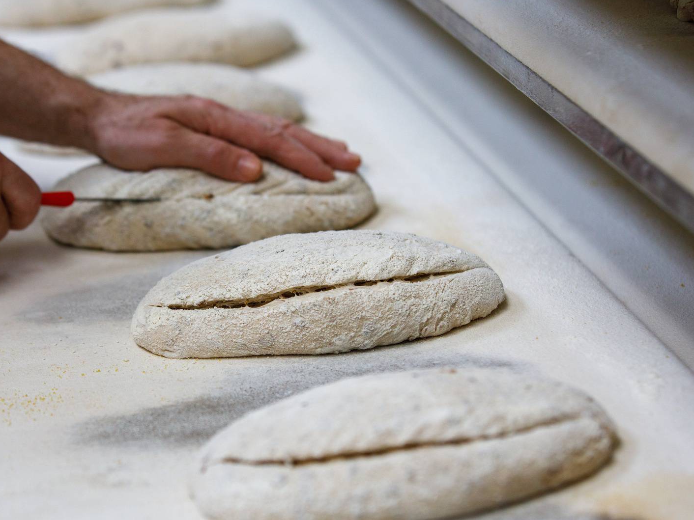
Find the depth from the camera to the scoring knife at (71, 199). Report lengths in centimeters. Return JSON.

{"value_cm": 93.0}

